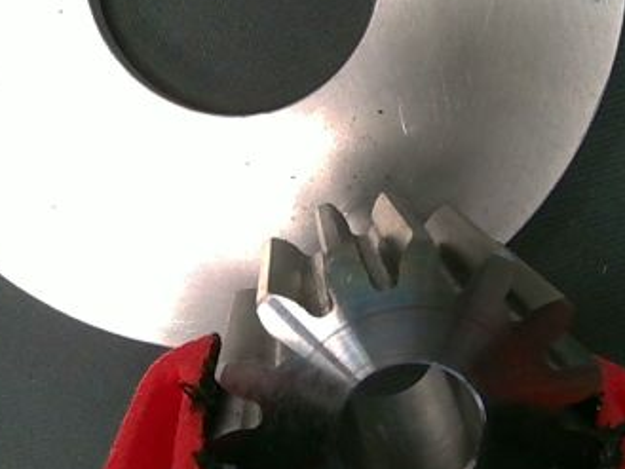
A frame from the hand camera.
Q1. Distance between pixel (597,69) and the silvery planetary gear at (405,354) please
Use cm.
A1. Approximately 7.5 cm.

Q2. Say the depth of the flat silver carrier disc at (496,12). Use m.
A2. Approximately 0.123 m.

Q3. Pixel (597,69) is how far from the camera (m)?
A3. Approximately 0.126 m.

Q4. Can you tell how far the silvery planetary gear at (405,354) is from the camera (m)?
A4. Approximately 0.077 m.

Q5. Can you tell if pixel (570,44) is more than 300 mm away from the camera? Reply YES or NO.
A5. NO.

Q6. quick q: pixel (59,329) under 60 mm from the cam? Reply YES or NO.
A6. NO.

